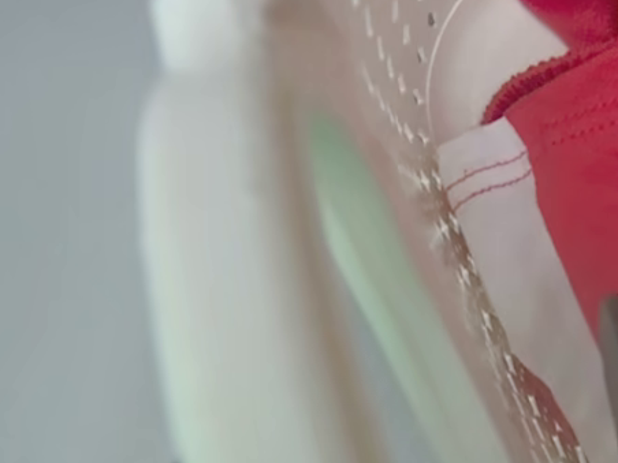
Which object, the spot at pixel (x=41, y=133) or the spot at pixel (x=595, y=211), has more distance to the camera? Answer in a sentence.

Between the spot at pixel (x=41, y=133) and the spot at pixel (x=595, y=211), the greater distance from the camera belongs to the spot at pixel (x=41, y=133).

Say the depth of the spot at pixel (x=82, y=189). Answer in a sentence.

The range from the camera to the spot at pixel (x=82, y=189) is 248 mm.

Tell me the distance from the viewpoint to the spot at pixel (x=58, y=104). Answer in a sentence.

The picture puts the spot at pixel (x=58, y=104) at a depth of 249 mm.

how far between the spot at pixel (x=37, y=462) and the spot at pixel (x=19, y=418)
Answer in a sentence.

A straight line from the spot at pixel (x=37, y=462) to the spot at pixel (x=19, y=418) would be 16 mm long.

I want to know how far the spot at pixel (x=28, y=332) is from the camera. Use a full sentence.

The distance from the camera to the spot at pixel (x=28, y=332) comes out to 253 mm.

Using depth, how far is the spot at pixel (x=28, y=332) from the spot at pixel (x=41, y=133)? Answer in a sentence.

The vector from the spot at pixel (x=28, y=332) to the spot at pixel (x=41, y=133) has a length of 67 mm.

